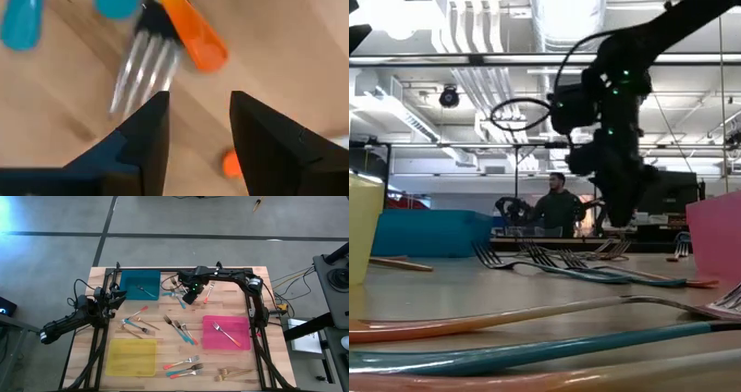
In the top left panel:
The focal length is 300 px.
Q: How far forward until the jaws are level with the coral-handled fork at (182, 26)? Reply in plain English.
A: To be level with the coral-handled fork at (182, 26), the gripper must still advance 44 millimeters.
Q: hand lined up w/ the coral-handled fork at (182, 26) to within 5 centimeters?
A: yes
